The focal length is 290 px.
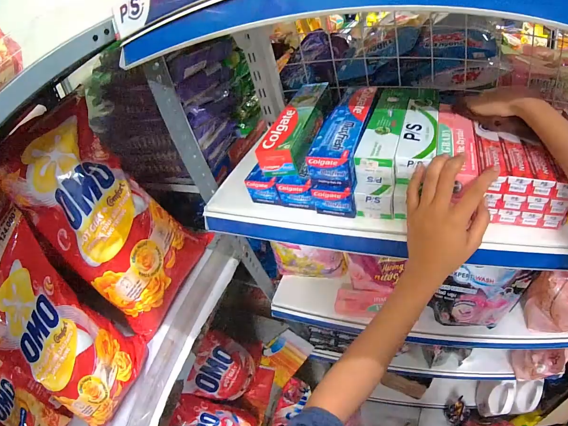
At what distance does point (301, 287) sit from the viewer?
0.676 m

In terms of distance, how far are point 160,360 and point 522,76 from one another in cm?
81.3

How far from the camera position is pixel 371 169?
12.80 inches

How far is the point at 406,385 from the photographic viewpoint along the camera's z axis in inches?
38.13

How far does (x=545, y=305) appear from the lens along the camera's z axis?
0.362m

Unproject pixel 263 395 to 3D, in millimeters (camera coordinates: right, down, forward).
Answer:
(-95, 556, 778)

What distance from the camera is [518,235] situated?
0.264 meters

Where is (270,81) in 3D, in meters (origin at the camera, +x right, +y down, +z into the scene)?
(-0.037, -0.264, 0.554)

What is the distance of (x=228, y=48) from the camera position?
1.629ft

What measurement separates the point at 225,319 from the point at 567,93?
0.946m

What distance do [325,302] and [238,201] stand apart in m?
0.356

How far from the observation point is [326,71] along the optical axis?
22.24 inches

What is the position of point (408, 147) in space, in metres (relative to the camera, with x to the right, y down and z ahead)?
(0.142, -0.077, 0.314)

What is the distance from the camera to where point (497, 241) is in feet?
0.891

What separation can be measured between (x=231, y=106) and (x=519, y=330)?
78.0cm

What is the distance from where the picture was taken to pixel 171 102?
1.264 ft

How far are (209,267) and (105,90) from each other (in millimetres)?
439
